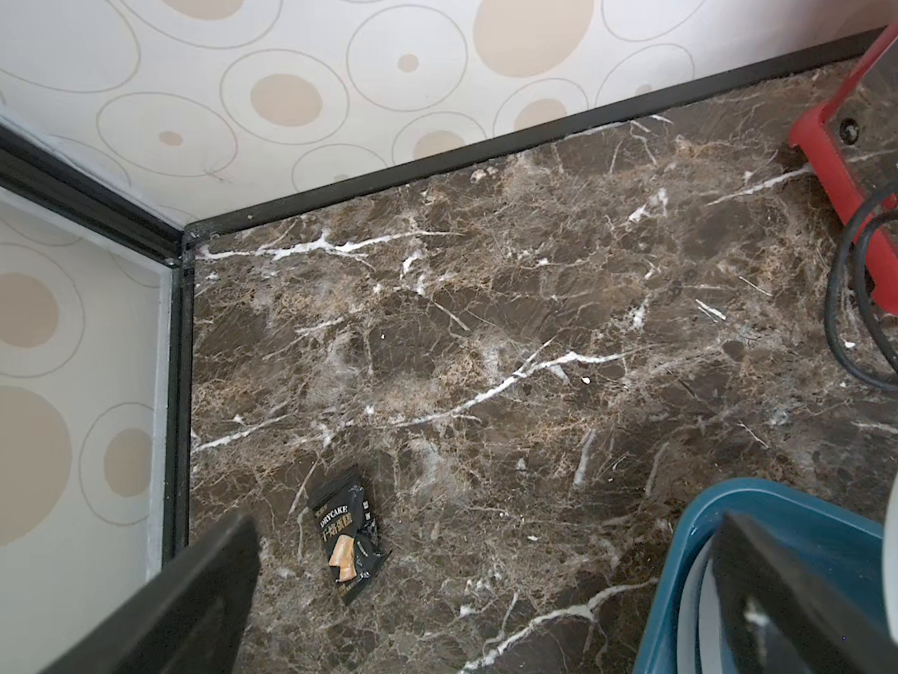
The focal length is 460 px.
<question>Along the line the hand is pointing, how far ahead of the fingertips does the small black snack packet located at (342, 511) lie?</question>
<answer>18.2 cm</answer>
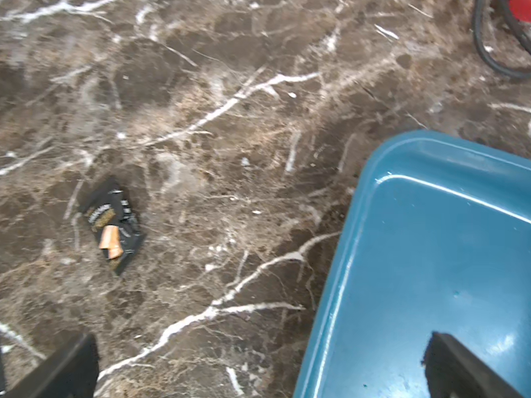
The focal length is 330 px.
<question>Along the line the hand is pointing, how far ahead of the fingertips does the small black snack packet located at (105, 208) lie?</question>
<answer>21.1 cm</answer>
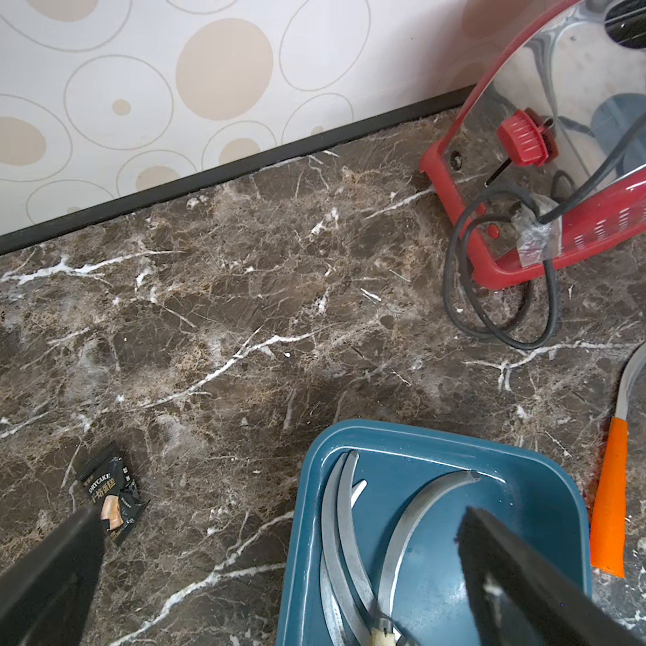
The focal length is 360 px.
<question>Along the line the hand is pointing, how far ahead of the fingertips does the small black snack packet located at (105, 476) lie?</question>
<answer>19.3 cm</answer>
